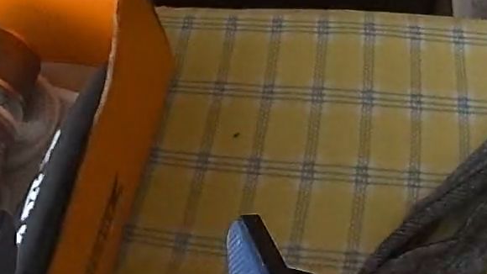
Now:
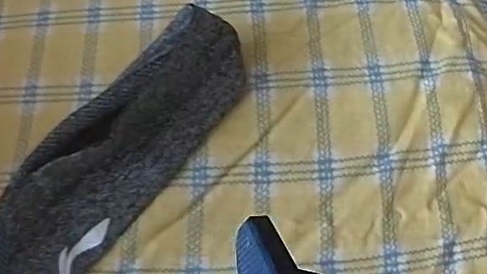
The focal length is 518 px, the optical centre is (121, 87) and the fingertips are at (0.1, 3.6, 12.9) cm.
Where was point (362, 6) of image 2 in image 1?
out of view
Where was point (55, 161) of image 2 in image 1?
[414, 250]
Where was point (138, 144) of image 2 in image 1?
[468, 235]
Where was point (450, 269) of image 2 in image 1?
out of view
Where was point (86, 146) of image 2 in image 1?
[440, 237]
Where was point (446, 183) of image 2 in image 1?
out of view
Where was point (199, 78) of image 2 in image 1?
out of view
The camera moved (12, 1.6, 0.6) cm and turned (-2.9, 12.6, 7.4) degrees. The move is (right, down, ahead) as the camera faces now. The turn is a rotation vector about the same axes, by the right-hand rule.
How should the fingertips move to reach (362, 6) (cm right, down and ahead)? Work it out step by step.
In image 1: out of view, so can't triangulate
Estimated depth ≈ 25.3 cm
Right of the camera ≈ 12.9 cm
Down from the camera ≈ -4.4 cm
Offset = (right, down, depth) - fingertips = (12.9, -4.4, 25.3) - (0.1, 3.6, 12.9) = (12.8, -8.0, 12.4) cm
Would closing now pinch that exact spot? no
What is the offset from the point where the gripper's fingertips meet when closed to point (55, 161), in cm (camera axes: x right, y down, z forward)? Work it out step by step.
In image 1: (414, 250)
Lens distortion: too large to triangulate
Estimated depth ≈ 21.8 cm
Right of the camera = (x - centre x) * depth / focal length = (55 - 121) * 21.8 / 518 = -2.8 cm
Down from the camera = (y - centre y) * depth / focal length = (161 - 87) * 21.8 / 518 = 3.1 cm
Offset = (right, down, depth) - fingertips = (-2.8, 3.1, 21.8) - (0.1, 3.6, 12.9) = (-2.9, -0.5, 8.9) cm
Would closing now pinch that exact spot? no
